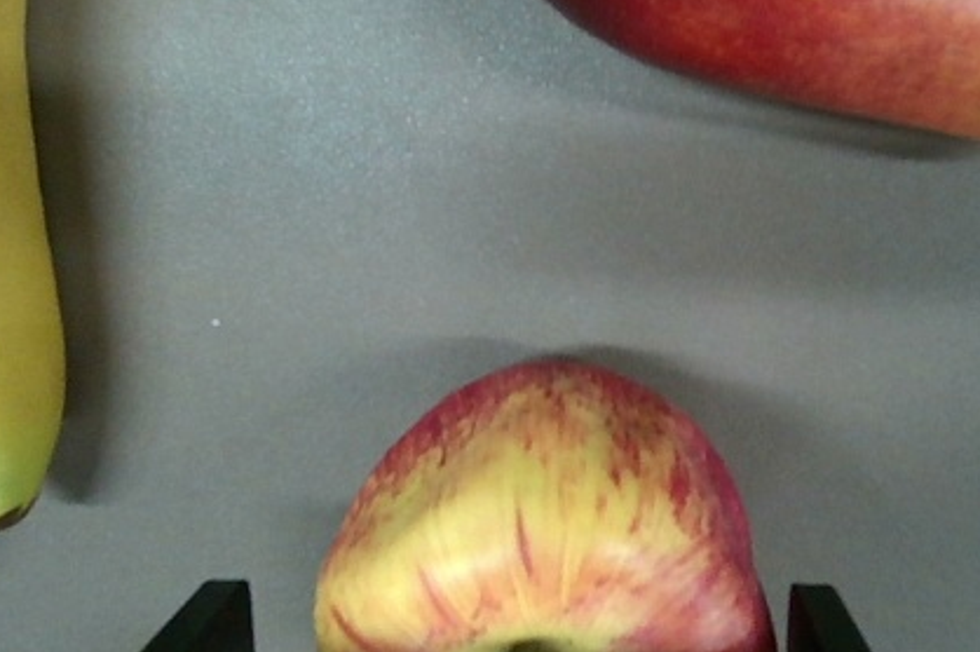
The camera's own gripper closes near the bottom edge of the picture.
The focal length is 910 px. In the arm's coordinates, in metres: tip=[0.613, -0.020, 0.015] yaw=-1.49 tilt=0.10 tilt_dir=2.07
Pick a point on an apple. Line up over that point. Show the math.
Apple: at (540, 606)
Where the gripper would land: (520, 635)
Offset right in the image ≈ 0.010 m
Offset up in the image ≈ 0.027 m
Image right, in the arm's axes = (cos(yaw), sin(yaw)) = (cos(-1.49), sin(-1.49)) = (0.081, -0.997)
Image up, in the arm's axes = (-sin(yaw), cos(yaw)) = (0.997, 0.081)
Move = offset right × image right + offset up × image up = 0.010 × (0.081, -0.997) + 0.027 × (0.997, 0.081) = (0.028, -0.008) m
Goal = tip + move = (0.613, -0.020) + (0.028, -0.008) = (0.641, -0.028) m
Distance to move = √(0.028² + (-0.008)²) = 0.029 m
Lined up to begin with (within 0.02 m)? 0.029 ≥ 0.02, so no
